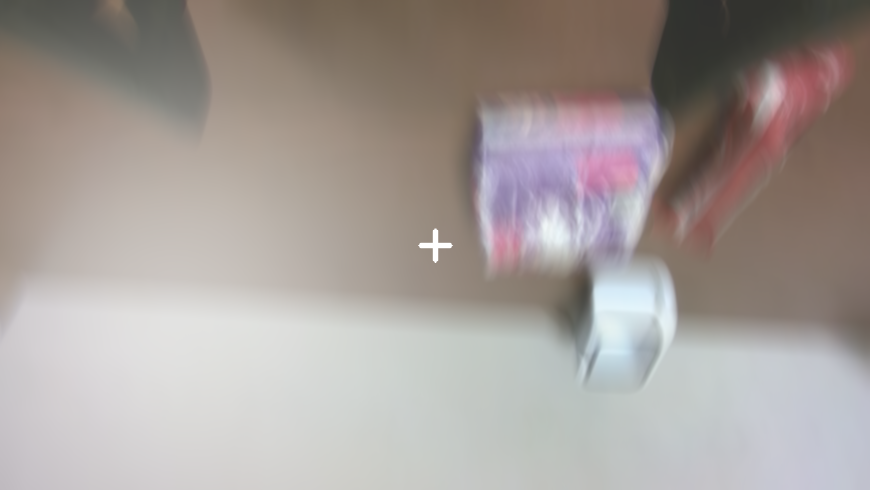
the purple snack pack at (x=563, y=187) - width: 114 mm
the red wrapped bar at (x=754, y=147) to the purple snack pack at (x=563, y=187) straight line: 117 mm
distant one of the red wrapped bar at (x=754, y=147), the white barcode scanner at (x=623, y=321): the white barcode scanner
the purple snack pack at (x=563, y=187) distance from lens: 281 mm
